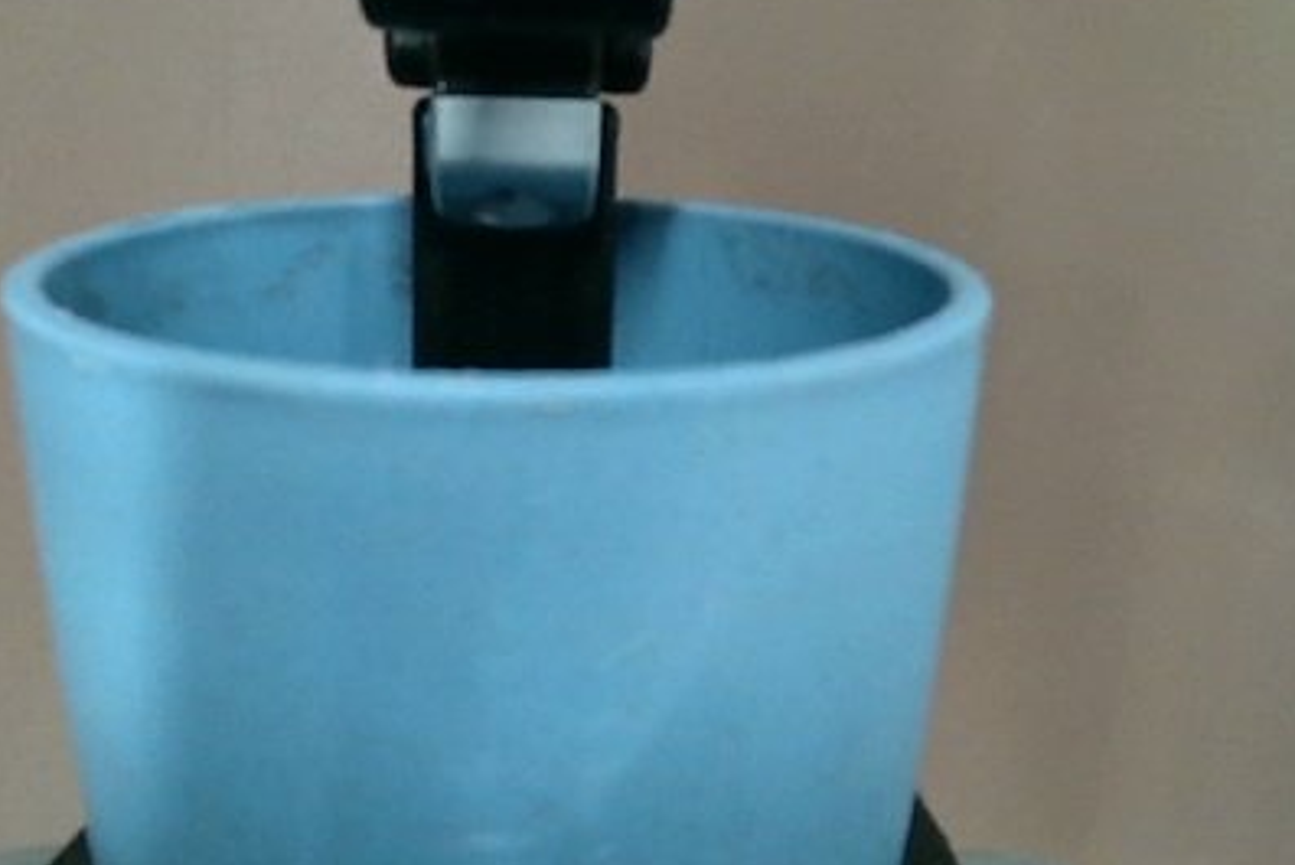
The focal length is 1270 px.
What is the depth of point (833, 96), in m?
0.610
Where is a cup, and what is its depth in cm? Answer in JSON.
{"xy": [503, 693], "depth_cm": 8.1}
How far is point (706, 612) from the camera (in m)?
0.083
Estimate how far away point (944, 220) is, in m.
0.610
